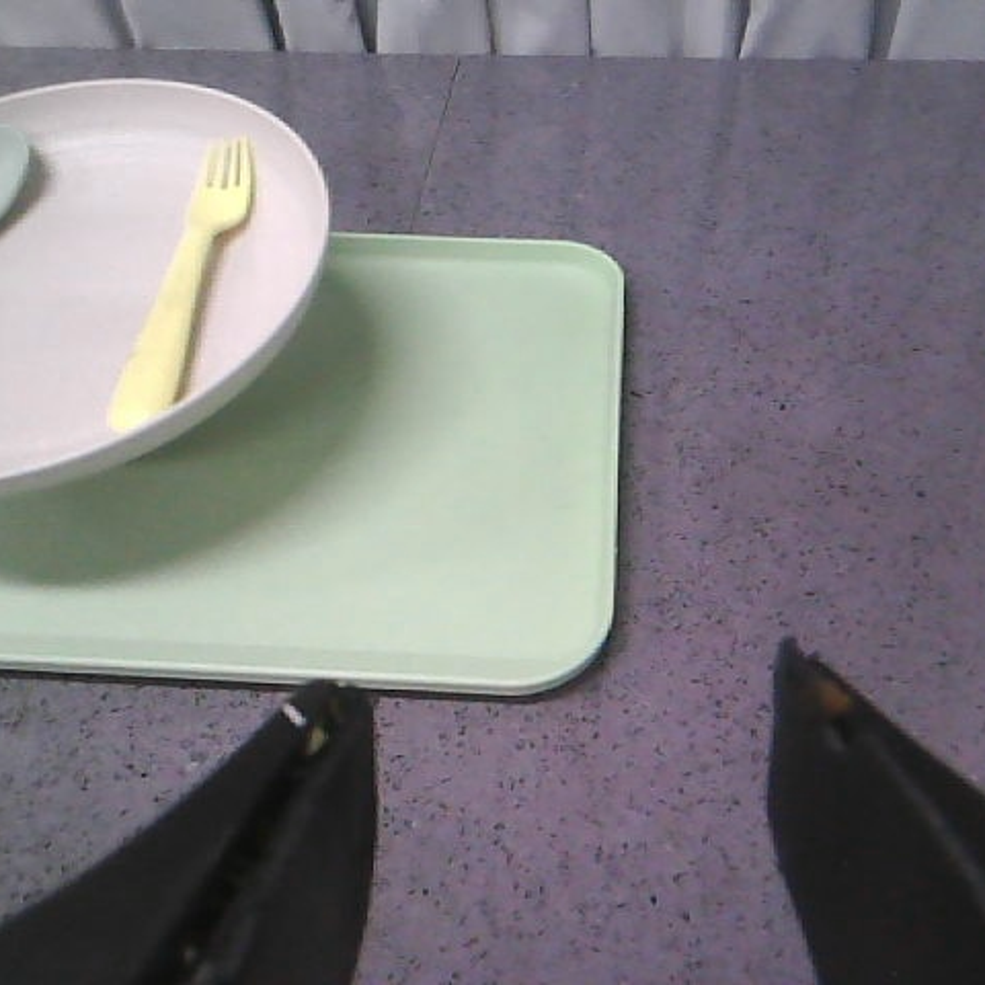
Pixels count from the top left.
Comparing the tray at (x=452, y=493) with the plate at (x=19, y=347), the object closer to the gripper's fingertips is the tray.
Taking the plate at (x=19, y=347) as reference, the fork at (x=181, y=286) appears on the right side in the photo.
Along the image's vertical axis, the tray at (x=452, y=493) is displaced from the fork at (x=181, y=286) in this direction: down.
